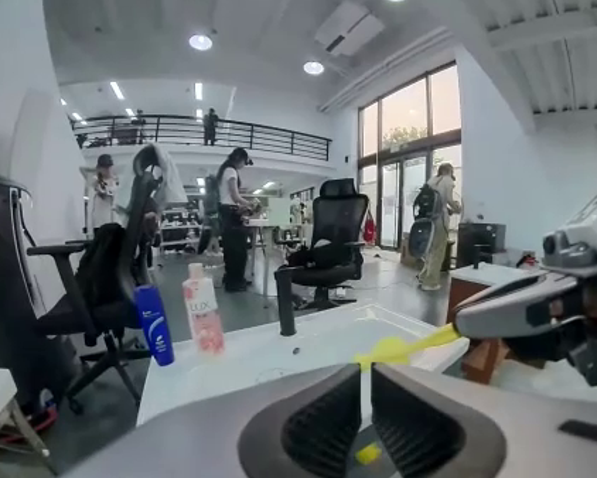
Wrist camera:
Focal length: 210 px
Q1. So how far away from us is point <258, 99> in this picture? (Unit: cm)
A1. It's roughly 553.8 cm from the lens.

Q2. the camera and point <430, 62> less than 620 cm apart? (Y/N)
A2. Y

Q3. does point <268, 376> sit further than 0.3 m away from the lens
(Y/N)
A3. Y

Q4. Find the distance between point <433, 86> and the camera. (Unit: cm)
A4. Its depth is about 340.8 cm.

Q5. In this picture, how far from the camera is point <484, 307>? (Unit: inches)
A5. Somewhere near 4.6 in.

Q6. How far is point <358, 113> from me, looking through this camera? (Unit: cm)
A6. Somewhere near 574.8 cm.

